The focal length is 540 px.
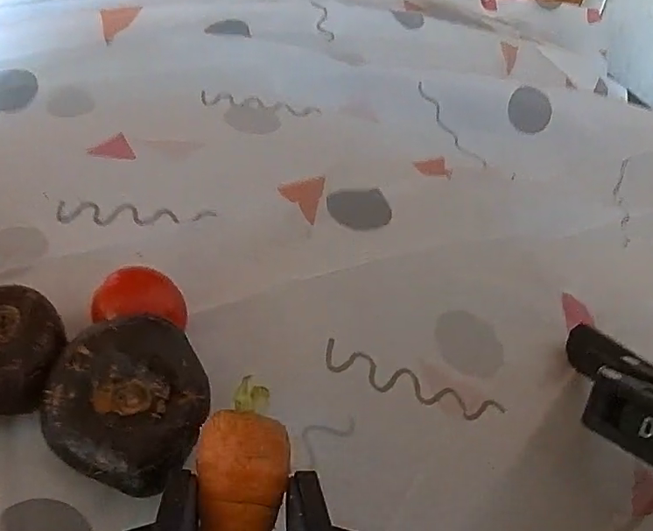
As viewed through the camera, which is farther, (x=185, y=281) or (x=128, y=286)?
(x=185, y=281)

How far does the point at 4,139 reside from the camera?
0.234 meters

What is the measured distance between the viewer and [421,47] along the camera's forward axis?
369mm

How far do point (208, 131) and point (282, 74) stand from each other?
0.076 metres

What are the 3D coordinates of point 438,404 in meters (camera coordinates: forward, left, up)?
(0.180, -0.040, -0.047)

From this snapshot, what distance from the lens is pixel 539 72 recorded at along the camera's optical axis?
422 mm

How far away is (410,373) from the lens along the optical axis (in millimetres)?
187

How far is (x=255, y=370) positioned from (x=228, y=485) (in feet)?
0.253

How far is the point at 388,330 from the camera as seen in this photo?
198 millimetres

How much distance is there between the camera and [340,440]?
16.2cm

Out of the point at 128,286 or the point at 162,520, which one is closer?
the point at 162,520

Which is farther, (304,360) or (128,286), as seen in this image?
(304,360)

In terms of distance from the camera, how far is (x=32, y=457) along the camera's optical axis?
0.131 m

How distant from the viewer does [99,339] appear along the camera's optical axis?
0.135 metres

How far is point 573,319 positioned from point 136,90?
257 mm

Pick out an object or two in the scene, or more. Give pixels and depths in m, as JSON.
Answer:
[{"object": "dark round root", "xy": [126, 406], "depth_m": 0.127}]

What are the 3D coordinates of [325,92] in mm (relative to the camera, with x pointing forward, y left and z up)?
(316, -2, 105)

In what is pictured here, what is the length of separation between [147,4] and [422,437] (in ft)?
0.930
